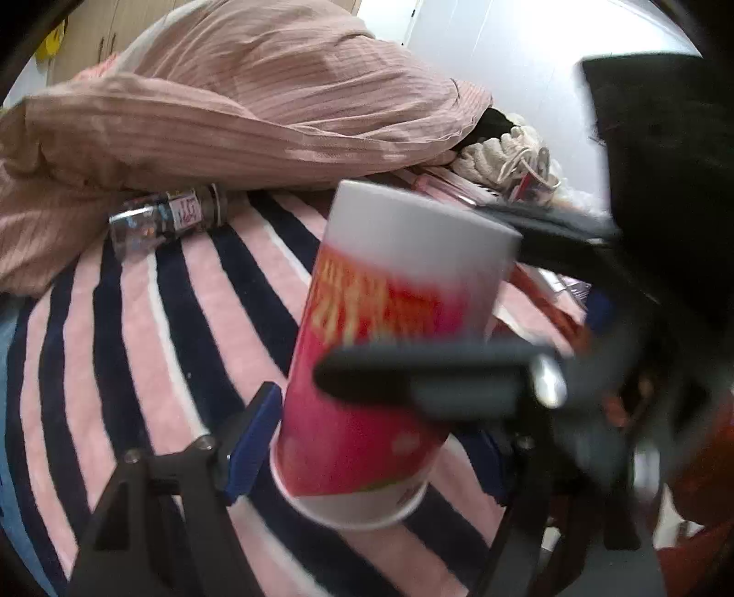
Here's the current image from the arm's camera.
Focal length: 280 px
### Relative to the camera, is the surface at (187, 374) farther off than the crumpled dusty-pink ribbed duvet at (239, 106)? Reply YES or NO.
NO

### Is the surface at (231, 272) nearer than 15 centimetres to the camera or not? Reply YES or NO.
NO

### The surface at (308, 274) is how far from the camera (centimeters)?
Approx. 25.4 centimetres

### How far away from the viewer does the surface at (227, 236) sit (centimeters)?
Approx. 27.7 centimetres

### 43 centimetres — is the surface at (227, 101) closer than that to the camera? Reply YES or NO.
YES

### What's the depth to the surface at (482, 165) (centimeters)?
Approx. 62.4 centimetres

